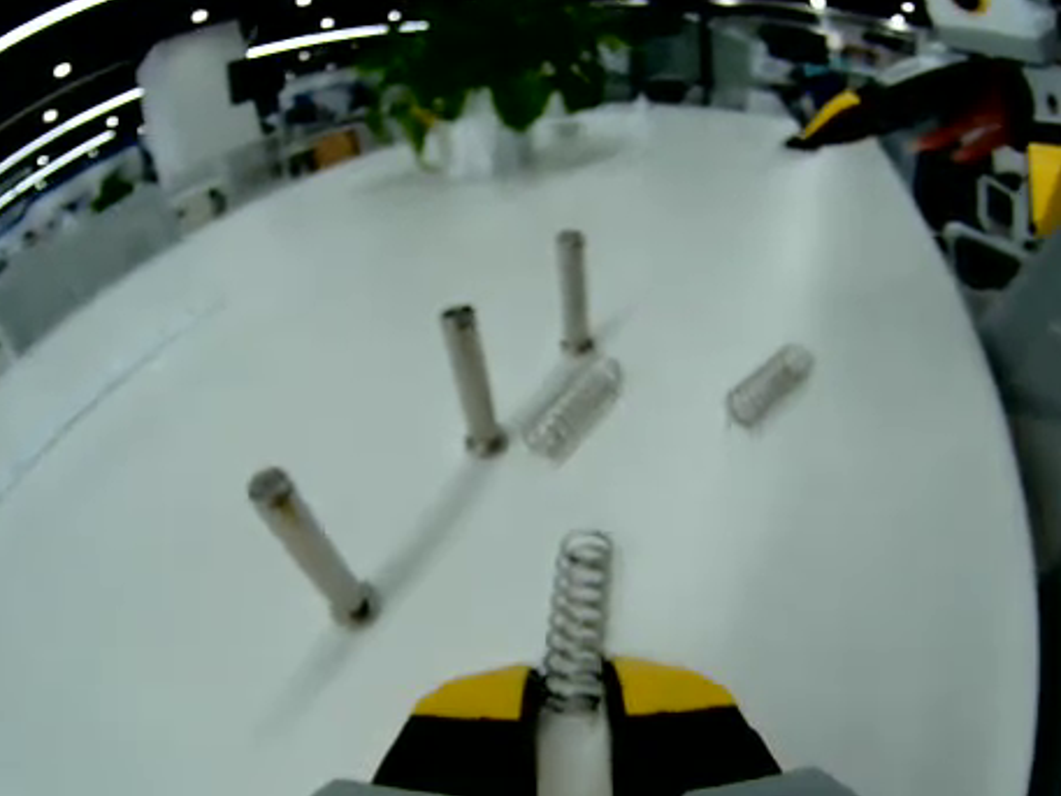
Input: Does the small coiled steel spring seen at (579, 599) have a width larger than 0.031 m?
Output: Nope
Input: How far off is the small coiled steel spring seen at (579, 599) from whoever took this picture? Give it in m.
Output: 0.132 m
